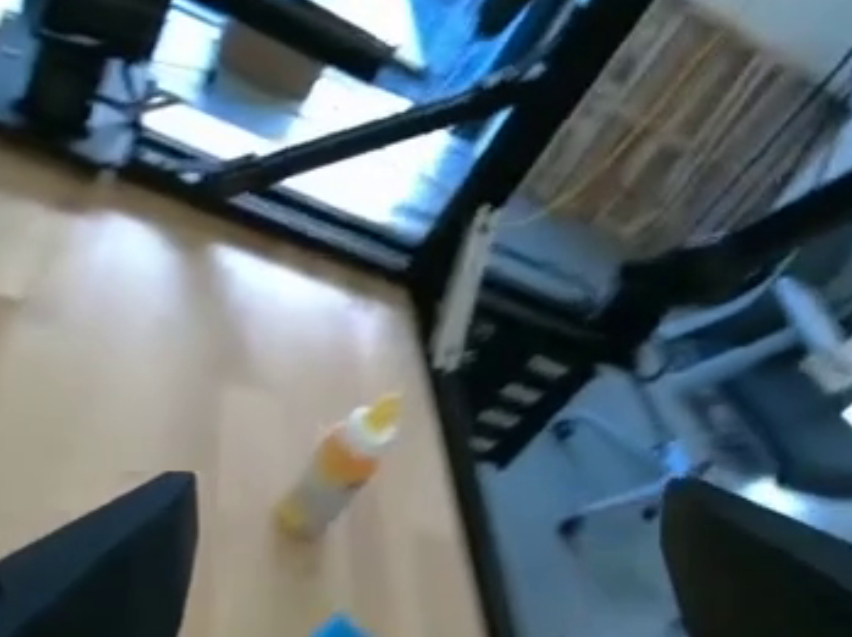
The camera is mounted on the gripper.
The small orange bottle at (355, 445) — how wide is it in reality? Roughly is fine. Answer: I'd estimate 3 cm.
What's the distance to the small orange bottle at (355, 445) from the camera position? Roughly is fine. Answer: Its depth is about 44 cm.
